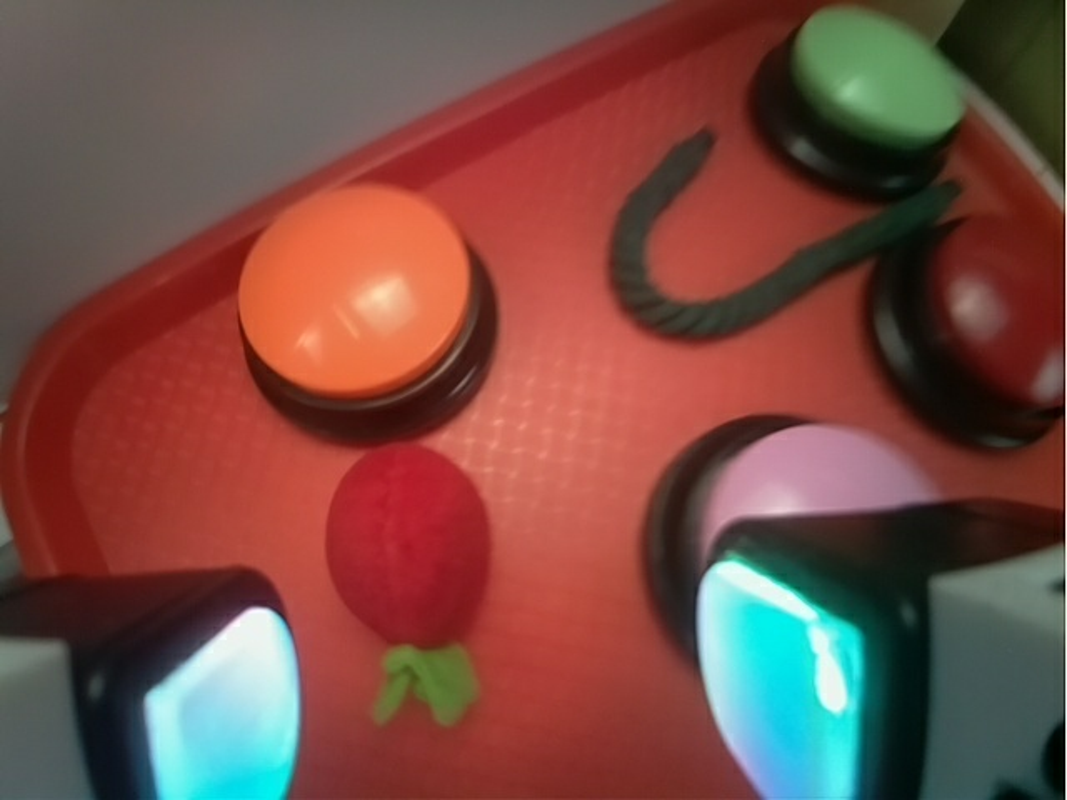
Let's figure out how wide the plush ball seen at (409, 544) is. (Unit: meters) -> 0.043m
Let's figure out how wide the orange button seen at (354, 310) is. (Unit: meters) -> 0.069m
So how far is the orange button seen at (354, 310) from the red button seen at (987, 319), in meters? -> 0.199m
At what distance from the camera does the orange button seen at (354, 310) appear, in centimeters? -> 15.6cm
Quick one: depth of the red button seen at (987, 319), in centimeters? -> 16.5cm
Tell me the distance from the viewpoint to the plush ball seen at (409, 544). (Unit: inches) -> 5.3in
